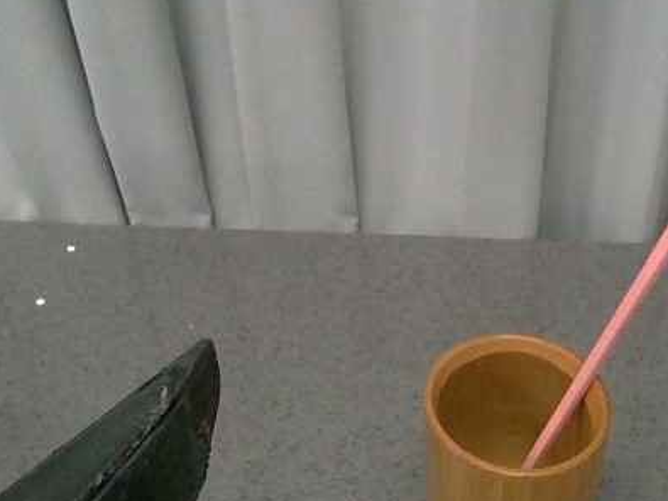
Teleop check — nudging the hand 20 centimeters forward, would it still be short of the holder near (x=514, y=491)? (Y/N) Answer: N
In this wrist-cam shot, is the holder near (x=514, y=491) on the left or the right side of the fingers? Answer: right
